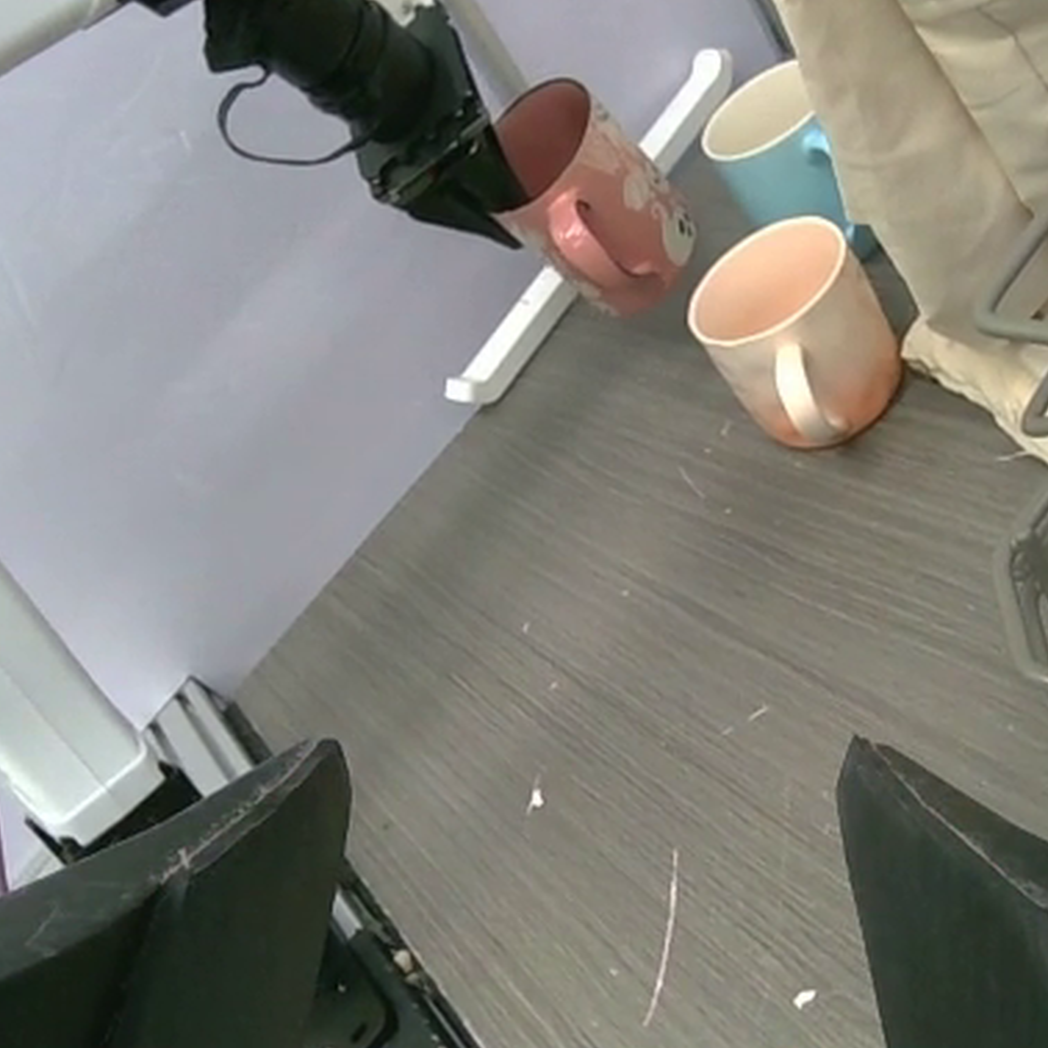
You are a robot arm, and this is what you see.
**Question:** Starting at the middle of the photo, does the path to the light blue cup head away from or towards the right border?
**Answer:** towards

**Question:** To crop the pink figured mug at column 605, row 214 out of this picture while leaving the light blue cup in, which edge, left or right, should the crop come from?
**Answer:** left

